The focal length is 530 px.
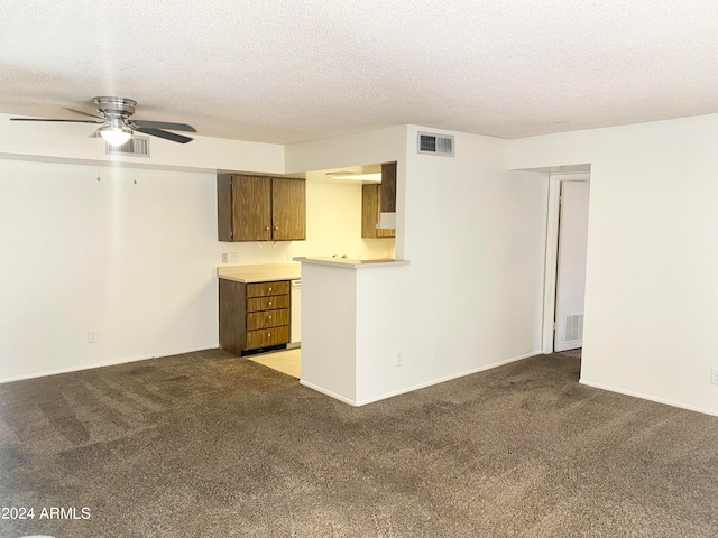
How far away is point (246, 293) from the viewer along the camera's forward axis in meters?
5.69

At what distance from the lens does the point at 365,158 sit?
4.86 metres

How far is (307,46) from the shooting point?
8.21ft

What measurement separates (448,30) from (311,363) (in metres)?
3.25

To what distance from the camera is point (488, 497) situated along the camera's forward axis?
2.90m

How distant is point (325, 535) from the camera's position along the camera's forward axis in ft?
8.38

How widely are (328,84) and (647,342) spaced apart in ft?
11.2

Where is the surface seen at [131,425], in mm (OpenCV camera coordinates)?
(-1653, 1139, 3865)

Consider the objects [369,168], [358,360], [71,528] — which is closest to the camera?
[71,528]

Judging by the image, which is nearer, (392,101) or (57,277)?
(392,101)

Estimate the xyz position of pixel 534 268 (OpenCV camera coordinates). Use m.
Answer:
(1.92, -0.01, 5.82)

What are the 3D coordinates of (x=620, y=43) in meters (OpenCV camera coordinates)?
(1.21, -1.04, 2.45)

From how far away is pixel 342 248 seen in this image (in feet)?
23.5

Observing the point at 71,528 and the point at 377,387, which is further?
the point at 377,387

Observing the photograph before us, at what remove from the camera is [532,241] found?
5742 millimetres

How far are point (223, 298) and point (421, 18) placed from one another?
4519 millimetres

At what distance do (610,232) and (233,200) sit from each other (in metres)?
3.79

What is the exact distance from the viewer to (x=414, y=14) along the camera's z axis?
6.93 ft

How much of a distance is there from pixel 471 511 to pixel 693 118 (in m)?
3.44

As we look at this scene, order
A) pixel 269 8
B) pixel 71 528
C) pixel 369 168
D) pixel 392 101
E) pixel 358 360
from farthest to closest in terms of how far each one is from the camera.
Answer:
pixel 369 168, pixel 358 360, pixel 392 101, pixel 71 528, pixel 269 8

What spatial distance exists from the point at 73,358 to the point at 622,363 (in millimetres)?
5158

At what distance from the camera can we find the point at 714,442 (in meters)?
3.62
